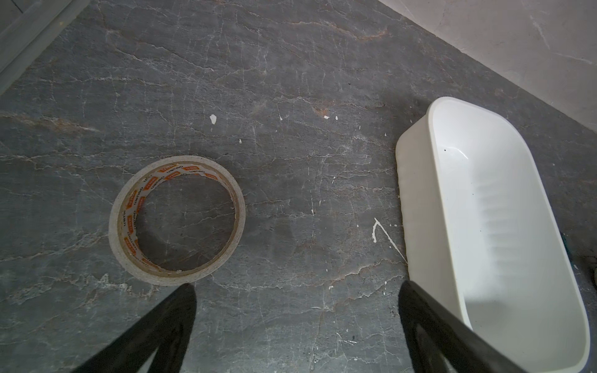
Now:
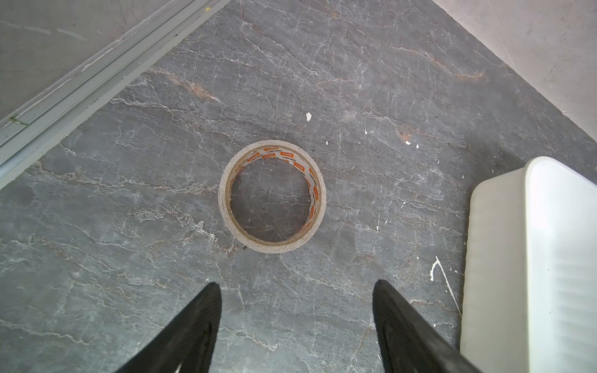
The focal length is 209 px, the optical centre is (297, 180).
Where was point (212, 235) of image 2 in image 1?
[123, 285]
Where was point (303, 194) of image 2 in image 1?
[225, 203]
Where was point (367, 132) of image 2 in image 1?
[282, 118]
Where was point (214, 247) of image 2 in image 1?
[128, 297]
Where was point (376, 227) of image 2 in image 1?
[311, 211]
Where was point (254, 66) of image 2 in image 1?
[133, 78]
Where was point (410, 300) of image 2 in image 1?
[359, 269]
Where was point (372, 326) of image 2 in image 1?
[327, 309]
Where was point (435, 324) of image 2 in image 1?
[386, 282]
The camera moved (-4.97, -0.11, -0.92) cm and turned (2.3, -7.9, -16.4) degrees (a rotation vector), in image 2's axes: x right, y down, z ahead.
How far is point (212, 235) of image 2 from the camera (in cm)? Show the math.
In image 1: (123, 285)
Lens distortion: small, but non-square pixels can throw off triangulation
Depth by eye ≈ 17.8 cm
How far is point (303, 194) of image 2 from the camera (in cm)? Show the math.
In image 1: (225, 203)
Lens distortion: small
Corrected for the turn = (225, 203) rotated by (-2.3, 7.9, 16.4) degrees = (251, 194)
Parallax in x = 251 - 303 = -52 px
Pixels from centre = 251 - 297 = -46 px
Depth = (focal length * move right - pixels from centre * move ahead) / parallax = (209 * (-4.97) - (-46) * (-0.92)) / (-52) = (-1038.73 - 42.32) / (-52) = -1081.05 / (-52) = 20.8 cm
